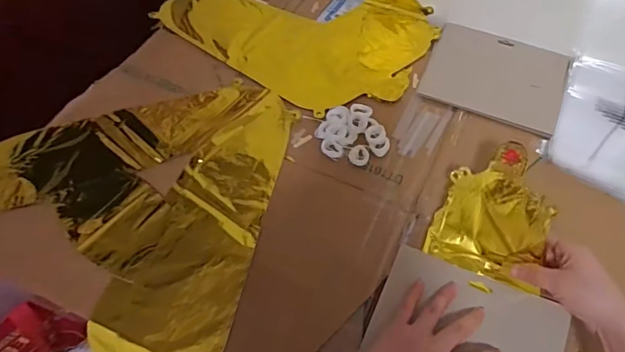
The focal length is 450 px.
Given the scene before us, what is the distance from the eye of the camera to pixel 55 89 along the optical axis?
1.032 meters

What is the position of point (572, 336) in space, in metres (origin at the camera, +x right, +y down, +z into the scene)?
(0.271, 0.168, 0.443)

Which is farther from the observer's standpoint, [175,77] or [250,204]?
[175,77]

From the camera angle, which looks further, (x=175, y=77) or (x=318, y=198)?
(x=175, y=77)

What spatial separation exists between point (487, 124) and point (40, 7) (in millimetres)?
885

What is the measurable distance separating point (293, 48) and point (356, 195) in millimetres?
267

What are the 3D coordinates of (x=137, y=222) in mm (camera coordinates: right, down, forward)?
(-198, 52, 563)

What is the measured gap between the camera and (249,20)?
0.729m

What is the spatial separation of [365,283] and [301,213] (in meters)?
0.111

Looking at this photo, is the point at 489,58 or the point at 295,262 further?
the point at 489,58

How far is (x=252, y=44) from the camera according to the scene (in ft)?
2.309

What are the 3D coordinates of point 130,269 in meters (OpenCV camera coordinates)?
(-0.192, 0.100, 0.531)

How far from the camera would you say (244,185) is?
0.573 m

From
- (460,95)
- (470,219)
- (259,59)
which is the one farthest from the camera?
(259,59)

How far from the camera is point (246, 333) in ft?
1.610

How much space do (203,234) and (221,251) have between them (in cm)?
3.2

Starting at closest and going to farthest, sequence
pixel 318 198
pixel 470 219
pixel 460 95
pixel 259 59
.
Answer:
pixel 470 219
pixel 318 198
pixel 460 95
pixel 259 59

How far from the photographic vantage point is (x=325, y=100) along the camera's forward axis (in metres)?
0.621

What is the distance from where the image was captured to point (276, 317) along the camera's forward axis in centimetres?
49.6

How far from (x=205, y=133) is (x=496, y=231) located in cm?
38.9

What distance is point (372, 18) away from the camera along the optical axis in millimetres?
722

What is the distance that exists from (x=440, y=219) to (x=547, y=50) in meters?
0.347

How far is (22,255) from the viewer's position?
102.2cm
